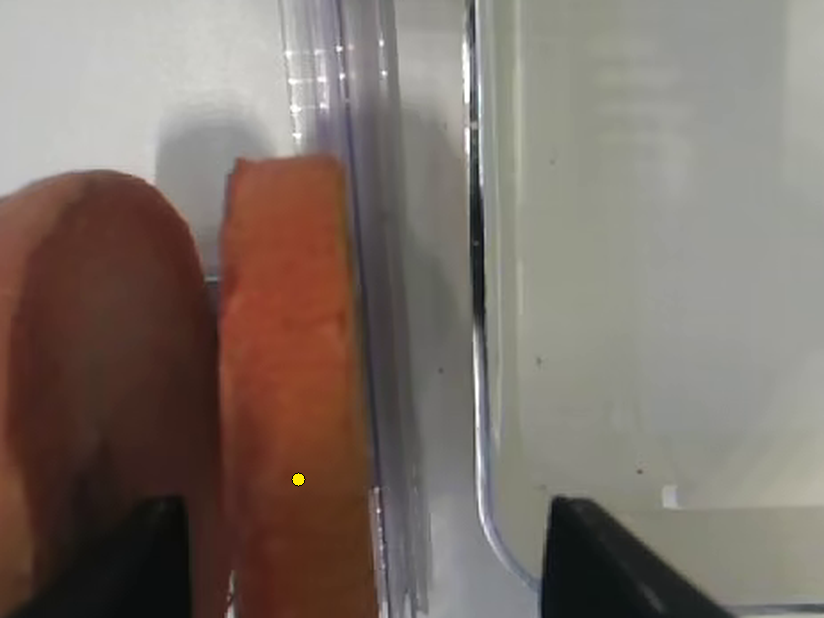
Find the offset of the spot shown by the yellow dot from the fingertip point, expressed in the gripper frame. left by 0.8 cm, then up by 2.1 cm, then back by 2.1 cm
